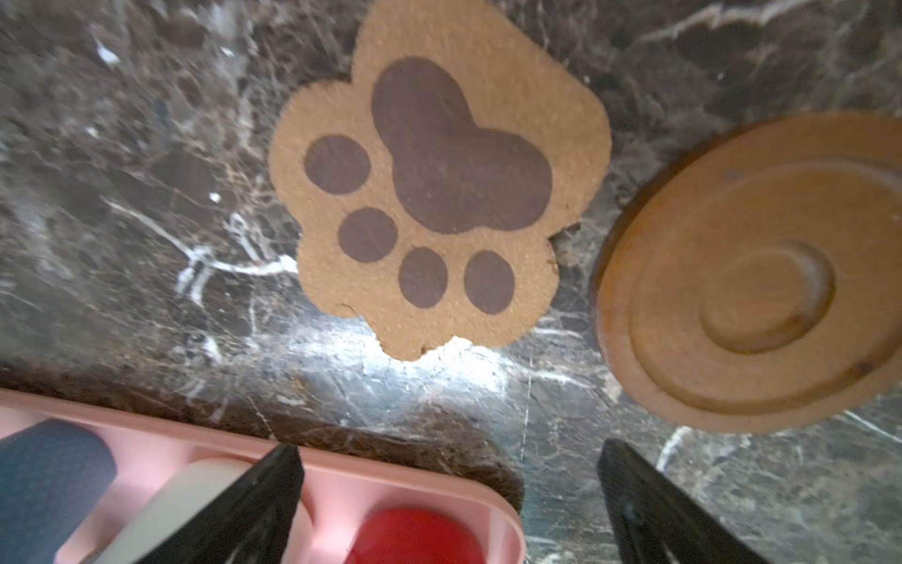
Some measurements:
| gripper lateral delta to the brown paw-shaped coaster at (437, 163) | left by 0.3 centimetres |
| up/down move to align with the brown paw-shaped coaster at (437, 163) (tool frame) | up by 7.2 centimetres |
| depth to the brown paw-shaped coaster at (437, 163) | 11.0 centimetres |
